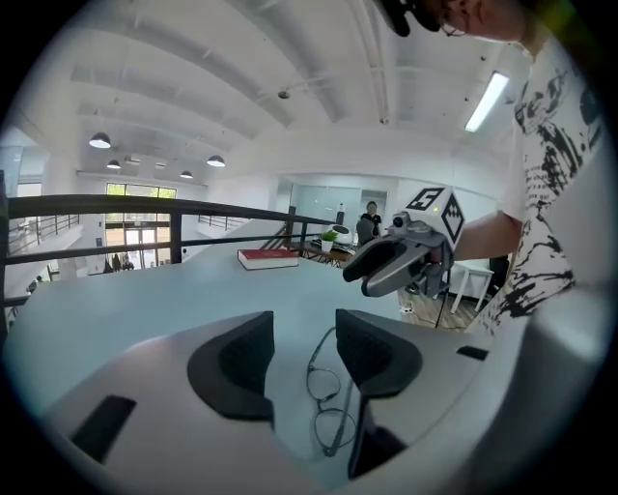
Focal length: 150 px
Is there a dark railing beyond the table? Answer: Yes, a dark railing runs along behind the table.
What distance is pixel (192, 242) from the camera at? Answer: 730 mm.
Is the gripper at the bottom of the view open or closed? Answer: The gripper is open.
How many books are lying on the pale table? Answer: There is one book on the table.
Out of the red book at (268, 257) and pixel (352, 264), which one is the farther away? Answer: The red book at (268, 257).
